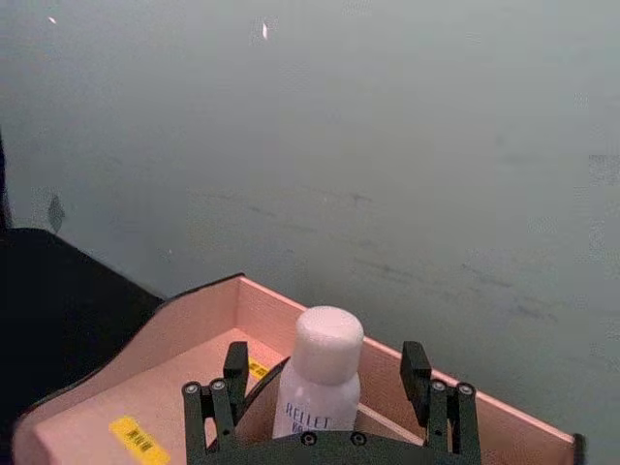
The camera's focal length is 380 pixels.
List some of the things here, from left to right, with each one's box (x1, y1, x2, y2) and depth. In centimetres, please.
black chair: [0, 136, 162, 463]; 49.7 cm
white plastic bottle: [272, 306, 363, 438]; 18.8 cm

